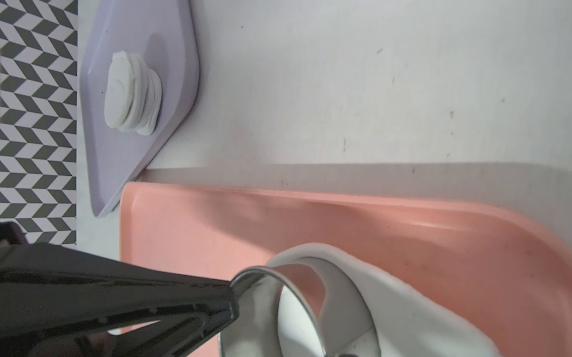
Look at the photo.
**Question:** depth of point x=90, y=325
Use cm.
**Answer:** 10.5 centimetres

**Question:** How far is point x=522, y=64 from where the picture was taken? Use cm.
**Answer:** 8.7 centimetres

**Question:** Find the depth of point x=259, y=49. Use cm.
**Answer:** 18.5 centimetres

